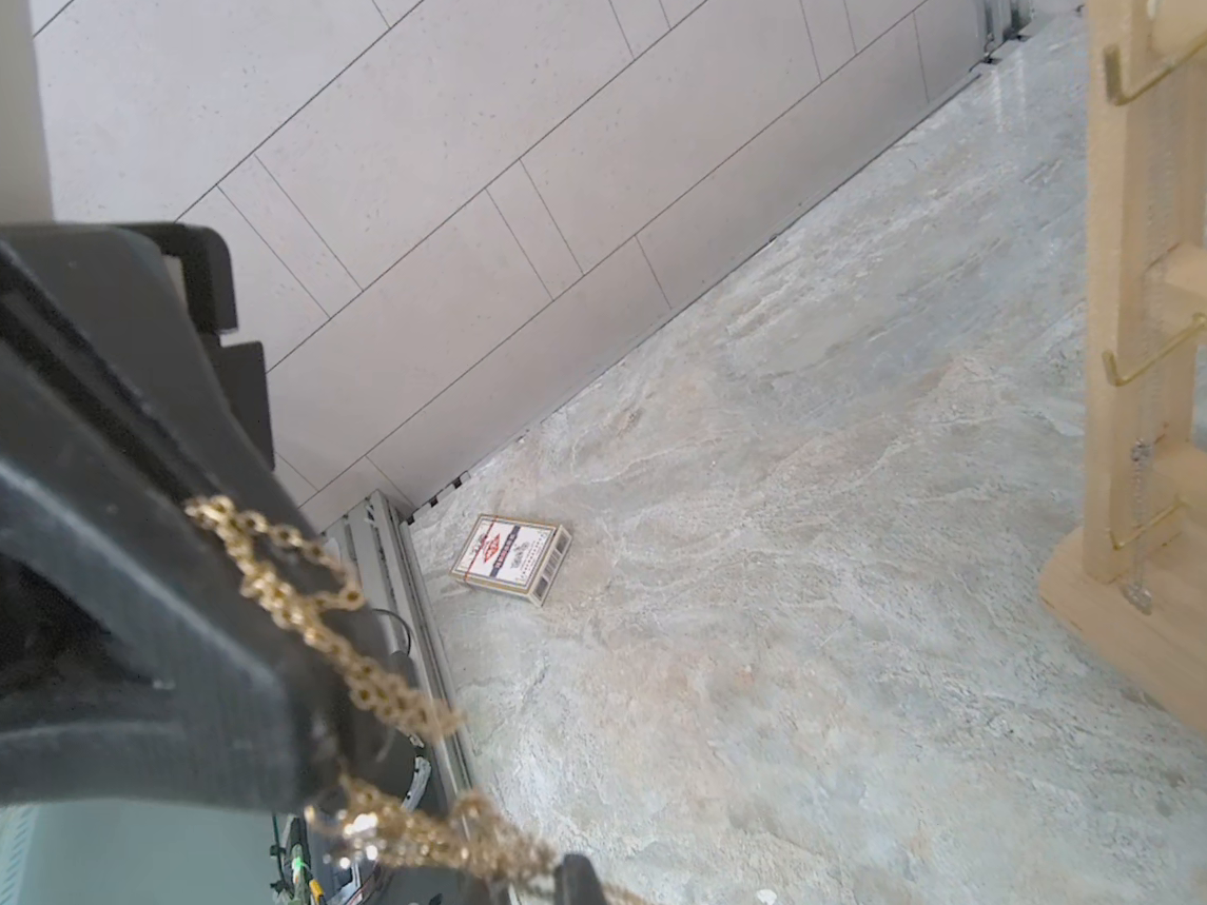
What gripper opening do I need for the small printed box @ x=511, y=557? 59 mm
